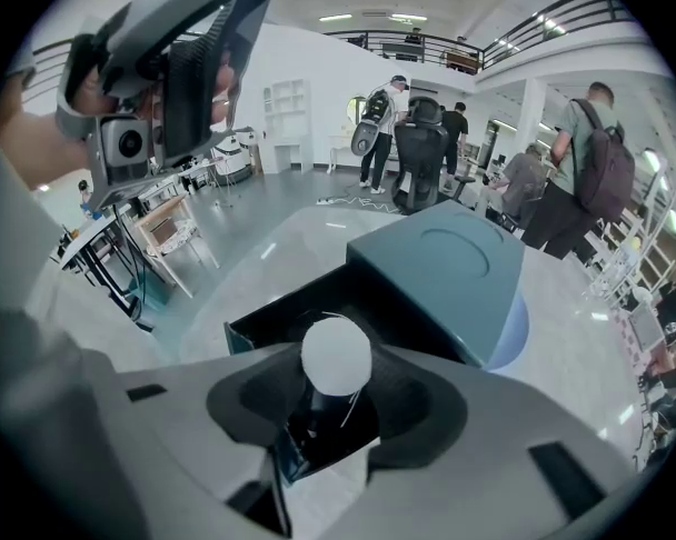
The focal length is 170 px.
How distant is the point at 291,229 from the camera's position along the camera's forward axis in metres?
0.372

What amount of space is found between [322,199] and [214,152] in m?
2.540

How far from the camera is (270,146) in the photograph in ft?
9.080

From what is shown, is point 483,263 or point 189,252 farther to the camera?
point 189,252

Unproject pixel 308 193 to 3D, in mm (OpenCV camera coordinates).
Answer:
(-461, -1182, 2426)

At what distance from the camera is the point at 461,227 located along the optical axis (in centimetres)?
19.7

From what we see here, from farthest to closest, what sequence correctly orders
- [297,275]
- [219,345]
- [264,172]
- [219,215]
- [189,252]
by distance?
[264,172] → [219,215] → [189,252] → [297,275] → [219,345]

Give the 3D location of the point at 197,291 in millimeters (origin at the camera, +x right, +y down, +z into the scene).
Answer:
(-1216, 200, 1198)

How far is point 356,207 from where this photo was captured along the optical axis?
2.128m

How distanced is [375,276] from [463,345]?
0.096 meters

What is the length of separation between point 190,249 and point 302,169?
265.9 centimetres

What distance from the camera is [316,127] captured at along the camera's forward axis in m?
2.774

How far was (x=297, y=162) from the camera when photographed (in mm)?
3435

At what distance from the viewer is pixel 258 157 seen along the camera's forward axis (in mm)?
3009

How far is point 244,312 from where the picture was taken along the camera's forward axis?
0.744ft

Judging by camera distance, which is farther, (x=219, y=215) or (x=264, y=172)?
(x=264, y=172)

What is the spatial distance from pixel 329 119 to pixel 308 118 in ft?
1.431

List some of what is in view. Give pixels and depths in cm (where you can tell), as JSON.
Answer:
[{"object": "dark teal box", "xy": [440, 266], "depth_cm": 15.0}, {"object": "blue round plate", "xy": [519, 327]}]
